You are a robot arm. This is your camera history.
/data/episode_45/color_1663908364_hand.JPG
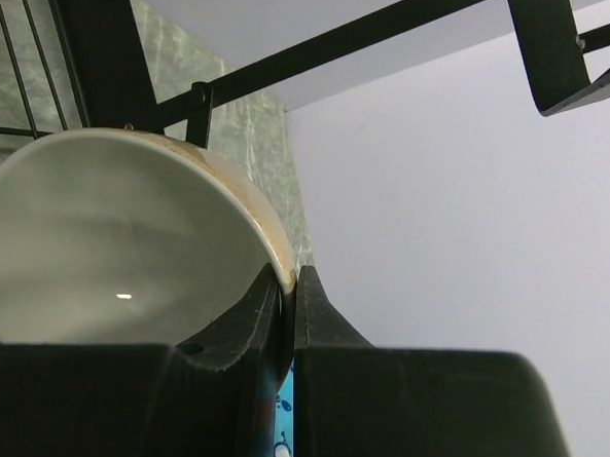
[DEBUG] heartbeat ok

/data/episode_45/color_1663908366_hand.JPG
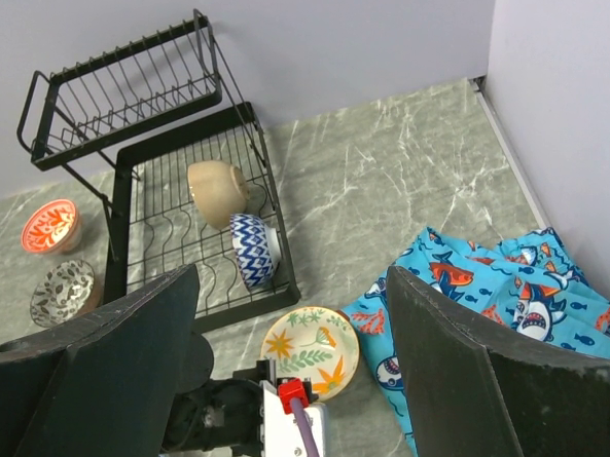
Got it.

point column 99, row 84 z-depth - 27.3 inches
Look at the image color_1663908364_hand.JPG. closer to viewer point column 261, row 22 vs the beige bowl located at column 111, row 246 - the beige bowl located at column 111, row 246
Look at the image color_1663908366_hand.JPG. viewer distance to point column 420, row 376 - 4.1 inches
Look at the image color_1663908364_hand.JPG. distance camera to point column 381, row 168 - 22.6 inches
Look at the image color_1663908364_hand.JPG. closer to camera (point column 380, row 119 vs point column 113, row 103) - point column 113, row 103
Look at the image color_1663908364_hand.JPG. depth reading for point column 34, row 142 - 4.7 inches
